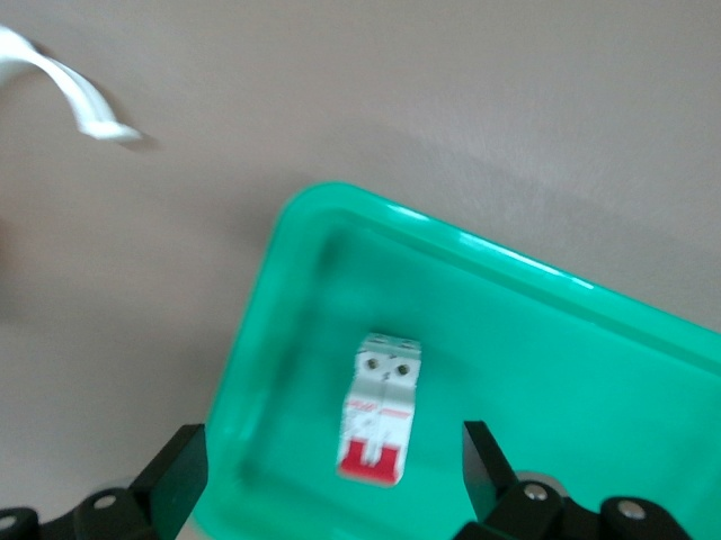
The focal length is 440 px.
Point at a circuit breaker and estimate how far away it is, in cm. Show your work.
Pixel: (379, 406)
Edge pixels: (343, 403), (413, 415)
Size in the image = √((413 - 343)² + (415 - 403)²) = 71 px
Real size ≈ 3.7 cm
Depth = focal length · real size / size in the image = 440 · 3.7 / 71 = 22.9 cm
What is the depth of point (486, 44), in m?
0.25
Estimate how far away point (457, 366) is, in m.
0.28
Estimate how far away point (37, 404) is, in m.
0.34
